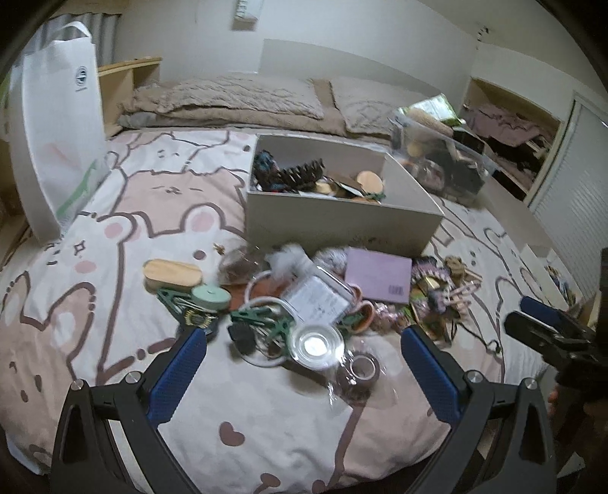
Grasp planning: width of the purple card at (380, 276)?

roughly 0.067 meters

What distance is the box at (342, 224) from the camera at?

roughly 0.319 meters

